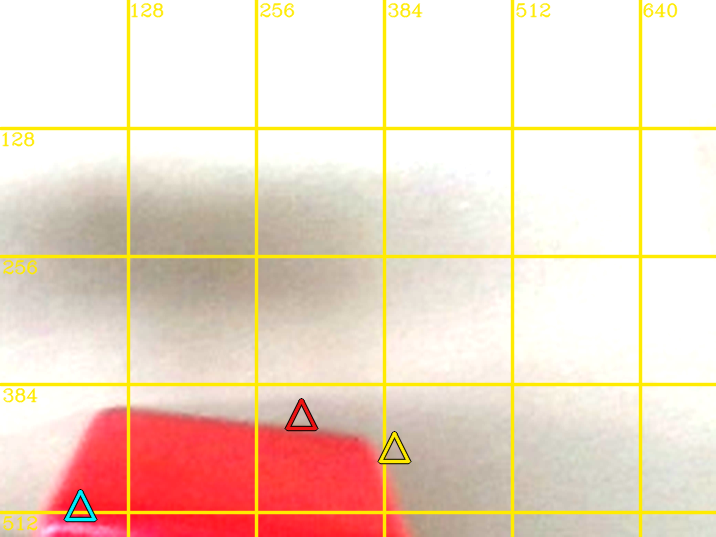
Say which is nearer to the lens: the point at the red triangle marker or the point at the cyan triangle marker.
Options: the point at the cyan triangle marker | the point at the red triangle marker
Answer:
the point at the cyan triangle marker
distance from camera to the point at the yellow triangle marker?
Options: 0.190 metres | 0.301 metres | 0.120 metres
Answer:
0.190 metres
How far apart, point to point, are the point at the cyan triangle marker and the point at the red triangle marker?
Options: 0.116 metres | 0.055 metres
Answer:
0.055 metres
